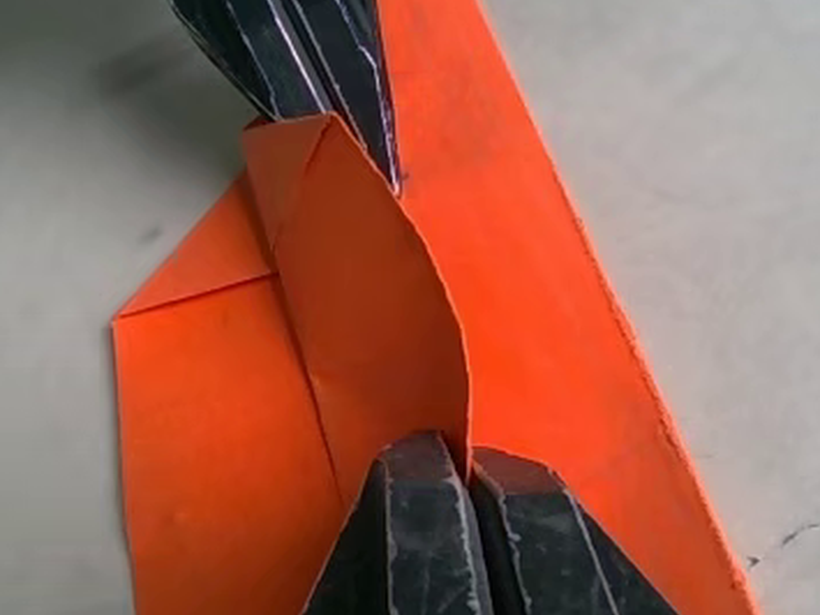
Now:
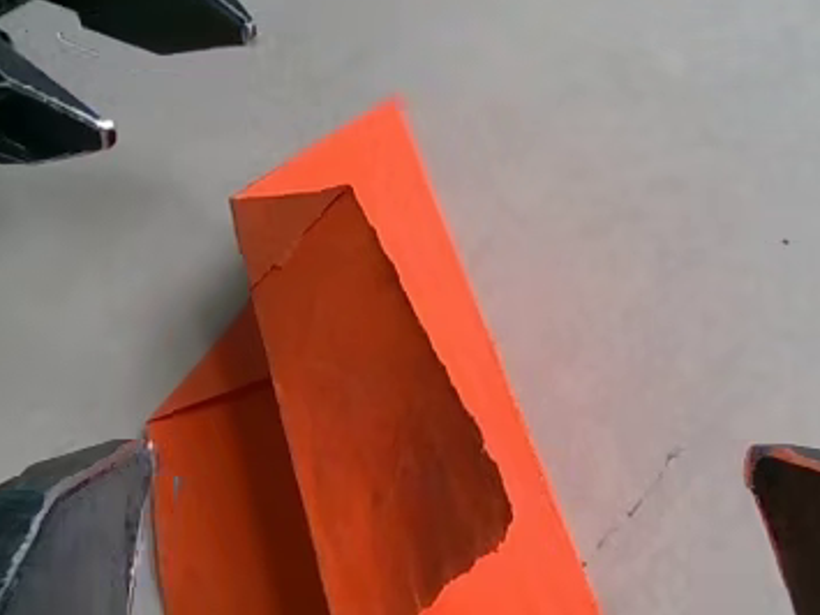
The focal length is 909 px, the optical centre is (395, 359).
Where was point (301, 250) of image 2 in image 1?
moved
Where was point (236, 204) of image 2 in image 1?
moved
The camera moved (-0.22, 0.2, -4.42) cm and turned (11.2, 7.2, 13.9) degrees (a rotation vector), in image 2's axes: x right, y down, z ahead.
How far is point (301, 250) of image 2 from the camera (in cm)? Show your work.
Match in image 1: it moved, so can't triangulate
Depth ≈ 17.2 cm
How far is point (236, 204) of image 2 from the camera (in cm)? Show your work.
Match in image 1: it moved, so can't triangulate
Depth ≈ 19.5 cm
